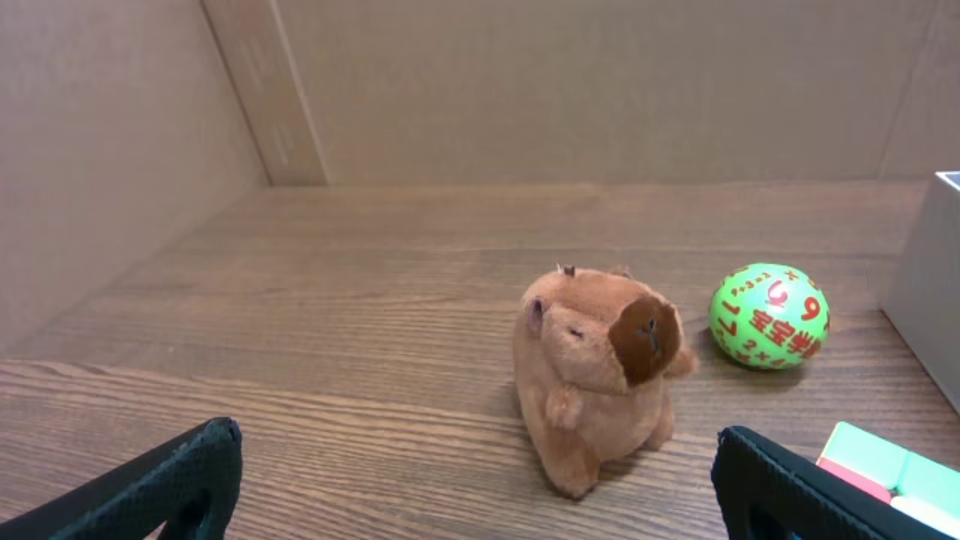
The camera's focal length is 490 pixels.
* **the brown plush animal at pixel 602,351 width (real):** 9.0 cm.
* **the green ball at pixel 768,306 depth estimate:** 27.8 cm.
